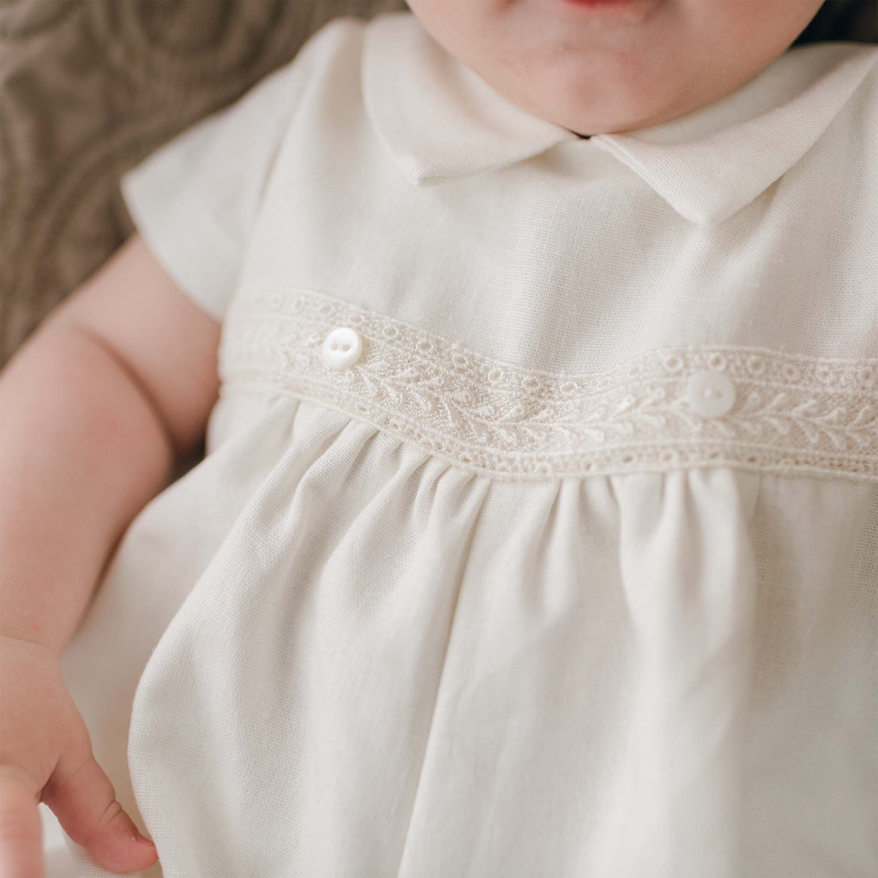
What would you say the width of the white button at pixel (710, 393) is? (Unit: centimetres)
1.0 centimetres
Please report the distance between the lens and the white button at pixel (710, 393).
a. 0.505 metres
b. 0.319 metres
b.
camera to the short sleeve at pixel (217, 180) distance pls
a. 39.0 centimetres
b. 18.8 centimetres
a.
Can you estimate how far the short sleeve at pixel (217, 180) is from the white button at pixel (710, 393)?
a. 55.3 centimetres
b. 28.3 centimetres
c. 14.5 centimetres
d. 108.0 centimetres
c.
